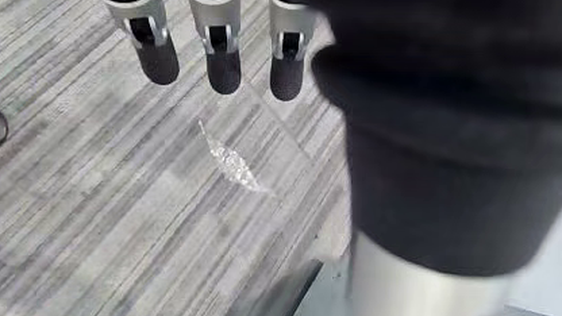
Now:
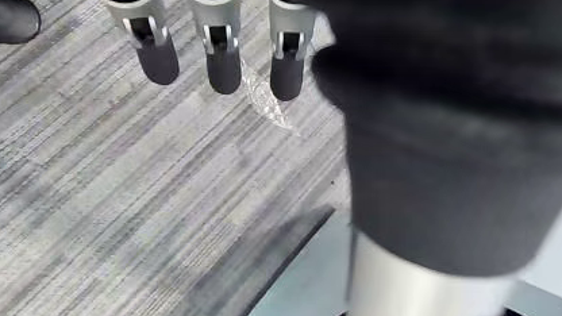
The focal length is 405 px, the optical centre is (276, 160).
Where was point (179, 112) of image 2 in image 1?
[153, 192]
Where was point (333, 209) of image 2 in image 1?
[320, 264]
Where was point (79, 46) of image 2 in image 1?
[47, 146]
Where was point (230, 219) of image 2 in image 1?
[218, 290]
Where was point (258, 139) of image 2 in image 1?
[235, 206]
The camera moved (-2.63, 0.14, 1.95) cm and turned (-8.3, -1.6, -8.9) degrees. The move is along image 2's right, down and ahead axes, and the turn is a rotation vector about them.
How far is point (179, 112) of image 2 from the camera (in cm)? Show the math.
In image 1: (153, 192)
Lens distortion: small
With the camera's turn undone = (153, 192) rotated by (8.3, 1.6, 8.9) degrees = (166, 115)
Disparity in x = 166 − 179 = -13 px
Pixels from centre = 166 − 276 = -110 px
Depth = (focal length × move right − pixels from centre × move ahead) / disparity = (405 × (-2.63) − (-110) × 1.95) / (-13) = (-1065.15 − (-214.5)) / (-13) = -850.65 / (-13) = 65.4 cm
